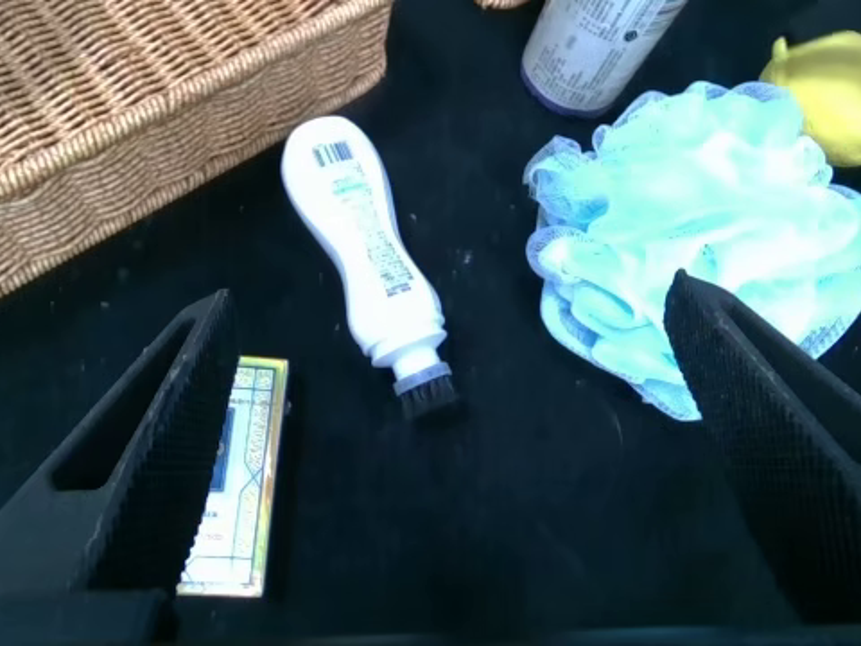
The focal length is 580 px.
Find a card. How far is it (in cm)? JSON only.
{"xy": [239, 476], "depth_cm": 23.6}
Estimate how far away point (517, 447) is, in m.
0.276
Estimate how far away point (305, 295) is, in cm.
28.6
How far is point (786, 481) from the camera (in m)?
0.084
